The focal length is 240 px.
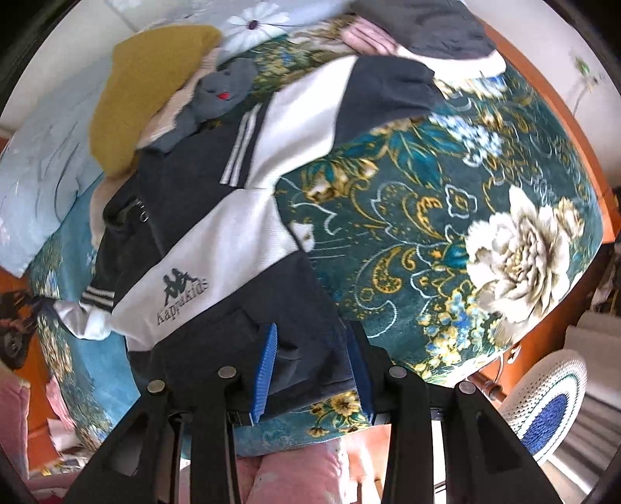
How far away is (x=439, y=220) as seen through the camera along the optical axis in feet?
0.927

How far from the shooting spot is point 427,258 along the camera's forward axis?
0.285 metres

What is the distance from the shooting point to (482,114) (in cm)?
26.3

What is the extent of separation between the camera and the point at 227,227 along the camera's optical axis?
313 mm

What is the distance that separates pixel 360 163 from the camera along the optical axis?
1.005 ft

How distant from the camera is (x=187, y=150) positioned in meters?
0.337

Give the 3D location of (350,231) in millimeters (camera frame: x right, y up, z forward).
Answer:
(56, 41, 308)

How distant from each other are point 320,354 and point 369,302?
0.094 meters

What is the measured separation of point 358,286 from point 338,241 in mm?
64

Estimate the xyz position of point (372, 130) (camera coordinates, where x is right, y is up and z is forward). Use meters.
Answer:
(0.094, 0.191, 0.296)

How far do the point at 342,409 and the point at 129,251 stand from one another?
0.452m

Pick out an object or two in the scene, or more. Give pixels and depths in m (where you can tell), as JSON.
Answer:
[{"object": "mustard garment", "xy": [143, 89], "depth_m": 0.269}, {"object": "grey soft toy", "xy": [218, 96], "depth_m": 0.310}, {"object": "pale blue pillow", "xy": [42, 147]}, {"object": "teal floral bedspread", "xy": [446, 201], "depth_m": 0.281}]

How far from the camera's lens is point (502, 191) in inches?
10.22

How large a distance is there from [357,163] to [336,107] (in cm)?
9.4

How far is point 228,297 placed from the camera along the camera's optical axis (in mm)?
314
